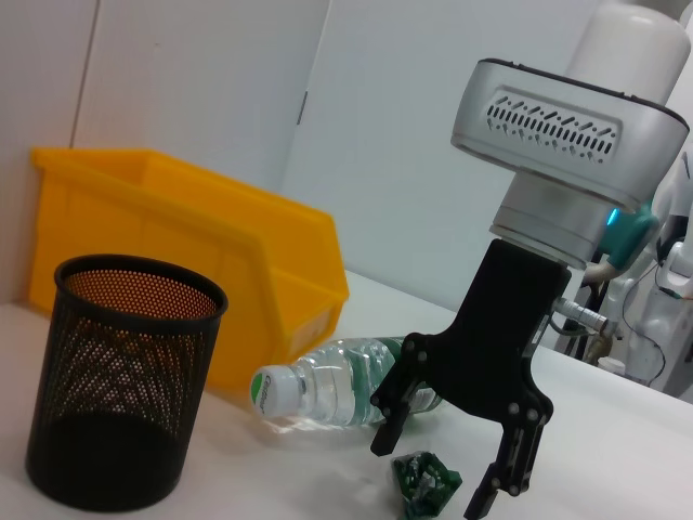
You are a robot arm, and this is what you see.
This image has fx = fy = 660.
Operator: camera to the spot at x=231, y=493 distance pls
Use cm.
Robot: Around 36.5 cm.
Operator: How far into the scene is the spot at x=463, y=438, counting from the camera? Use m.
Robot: I'd estimate 0.504 m.
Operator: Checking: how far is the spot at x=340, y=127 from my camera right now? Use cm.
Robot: It's 84.6 cm away.
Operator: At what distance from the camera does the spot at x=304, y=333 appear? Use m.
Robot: Close to 0.482 m.
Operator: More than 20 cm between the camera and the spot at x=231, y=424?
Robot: Yes.
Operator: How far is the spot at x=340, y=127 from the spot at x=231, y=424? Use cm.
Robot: They're about 50.5 cm apart.
